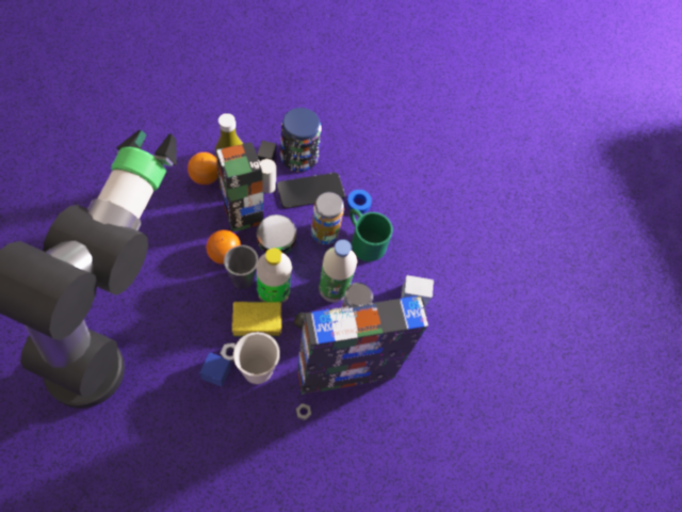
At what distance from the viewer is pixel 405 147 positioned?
150.9 cm

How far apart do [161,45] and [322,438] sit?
104.4 centimetres

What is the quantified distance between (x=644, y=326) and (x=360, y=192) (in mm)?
685

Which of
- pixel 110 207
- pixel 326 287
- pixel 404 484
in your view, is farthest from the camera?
pixel 326 287

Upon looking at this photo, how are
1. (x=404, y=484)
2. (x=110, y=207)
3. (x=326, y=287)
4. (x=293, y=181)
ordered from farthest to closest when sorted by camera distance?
(x=293, y=181), (x=326, y=287), (x=404, y=484), (x=110, y=207)

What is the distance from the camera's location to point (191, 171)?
136.2 cm

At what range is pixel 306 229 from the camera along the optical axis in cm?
138.3

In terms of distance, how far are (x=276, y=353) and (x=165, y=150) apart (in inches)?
16.30

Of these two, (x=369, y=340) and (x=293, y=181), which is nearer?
(x=369, y=340)

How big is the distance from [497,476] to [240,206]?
728 millimetres

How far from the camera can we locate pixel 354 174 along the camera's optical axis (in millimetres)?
1460

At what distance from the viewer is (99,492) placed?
3.640 feet

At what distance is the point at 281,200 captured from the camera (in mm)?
1401

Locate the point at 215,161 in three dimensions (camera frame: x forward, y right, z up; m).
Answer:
(1.373, -0.275, 0.207)

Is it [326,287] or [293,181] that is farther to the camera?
[293,181]

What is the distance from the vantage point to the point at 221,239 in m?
1.280

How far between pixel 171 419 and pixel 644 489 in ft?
3.002

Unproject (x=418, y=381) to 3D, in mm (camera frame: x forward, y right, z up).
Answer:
(1256, 155, -251)

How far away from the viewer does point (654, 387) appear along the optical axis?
1300 millimetres

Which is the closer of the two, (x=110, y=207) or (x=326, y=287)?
(x=110, y=207)

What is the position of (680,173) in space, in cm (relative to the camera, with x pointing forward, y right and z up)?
(155.7, 84.4, 20.5)

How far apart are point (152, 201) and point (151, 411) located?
0.461m

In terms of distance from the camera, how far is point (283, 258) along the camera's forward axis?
1194 millimetres
